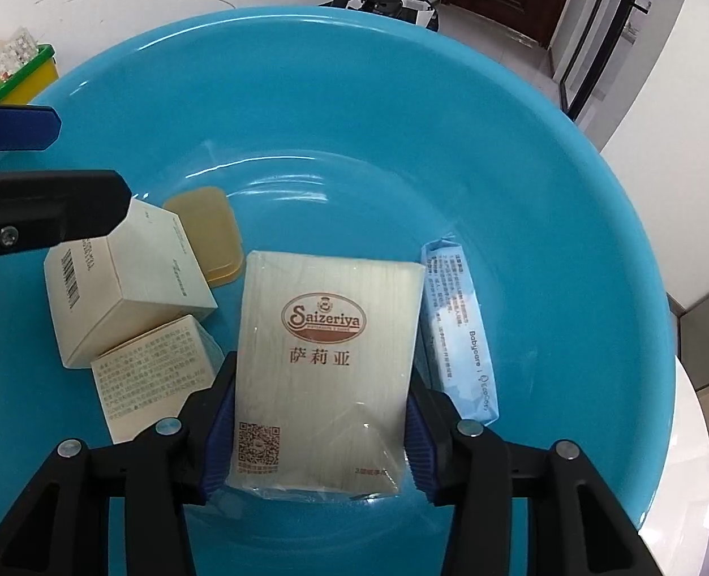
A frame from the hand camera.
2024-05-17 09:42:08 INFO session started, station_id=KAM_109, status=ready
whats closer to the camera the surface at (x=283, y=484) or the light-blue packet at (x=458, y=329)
surface at (x=283, y=484)
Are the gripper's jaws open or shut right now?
Partly open, around an item
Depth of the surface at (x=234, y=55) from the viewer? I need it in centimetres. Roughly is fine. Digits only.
17
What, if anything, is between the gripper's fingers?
A white plastic-wrapped Saizeriya packet
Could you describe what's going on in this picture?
A black gripper reaches into a big round blue tub, with its fingers on either side of a white plastic-wrapped packet printed with a Saizeriya logo. Also in the tub are two pale boxes, a small tan item with rounded corners and a light-blue packet. Beyond the rim there are pale walls and part of a yellow and green container.
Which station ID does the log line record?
The log line records the station ID KAM_109.
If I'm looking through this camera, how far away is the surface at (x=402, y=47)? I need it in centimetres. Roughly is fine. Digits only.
18
